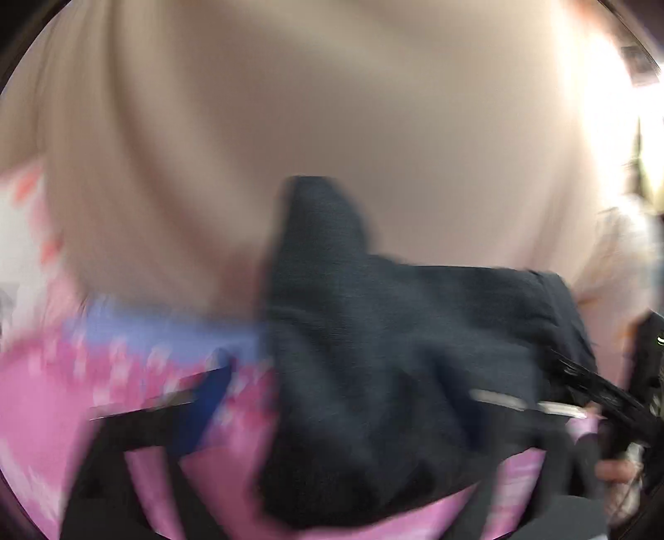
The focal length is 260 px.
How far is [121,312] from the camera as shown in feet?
1.244

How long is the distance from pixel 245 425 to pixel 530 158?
580mm

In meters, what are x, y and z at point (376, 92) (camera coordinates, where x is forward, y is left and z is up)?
(0.229, -0.048, 0.209)

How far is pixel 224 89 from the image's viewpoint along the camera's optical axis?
21.5 cm

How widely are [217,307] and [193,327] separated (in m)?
0.061

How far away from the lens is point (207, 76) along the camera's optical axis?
201 millimetres

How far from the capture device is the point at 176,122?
228 mm

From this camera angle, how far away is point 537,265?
446 millimetres

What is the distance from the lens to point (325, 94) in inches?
9.00

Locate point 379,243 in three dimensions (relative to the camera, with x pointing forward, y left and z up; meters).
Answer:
(0.349, -0.063, 0.049)

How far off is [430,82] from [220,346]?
0.490m

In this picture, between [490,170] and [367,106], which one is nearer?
[367,106]

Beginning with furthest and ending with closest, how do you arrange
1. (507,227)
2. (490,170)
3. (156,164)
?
1. (507,227)
2. (490,170)
3. (156,164)

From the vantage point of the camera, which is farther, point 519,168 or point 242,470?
point 519,168

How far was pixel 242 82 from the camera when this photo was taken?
8.38 inches

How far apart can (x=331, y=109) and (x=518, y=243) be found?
41.1 cm

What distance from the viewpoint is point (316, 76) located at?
215 millimetres
